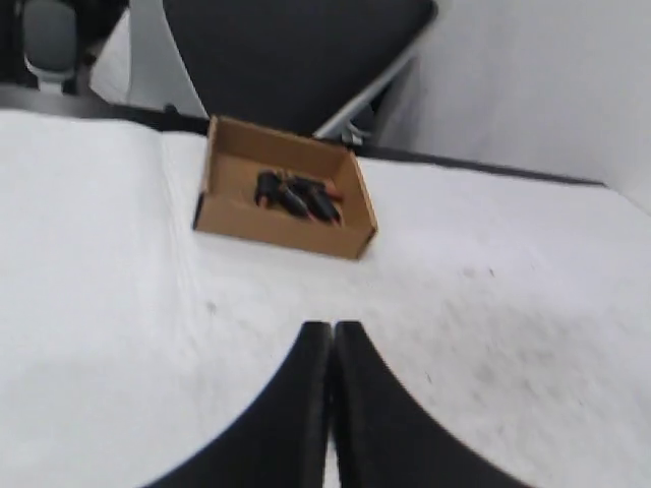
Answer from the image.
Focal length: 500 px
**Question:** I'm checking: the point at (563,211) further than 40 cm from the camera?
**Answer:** Yes

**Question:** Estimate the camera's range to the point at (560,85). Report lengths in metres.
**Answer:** 1.042 m

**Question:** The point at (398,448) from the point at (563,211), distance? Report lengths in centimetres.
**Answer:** 73.2 cm

